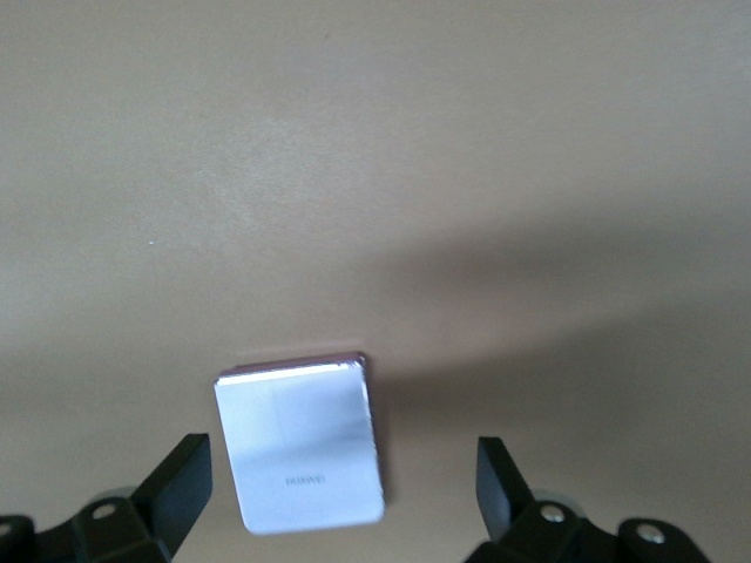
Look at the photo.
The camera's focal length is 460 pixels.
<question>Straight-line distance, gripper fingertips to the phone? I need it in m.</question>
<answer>0.065 m in a straight line.</answer>
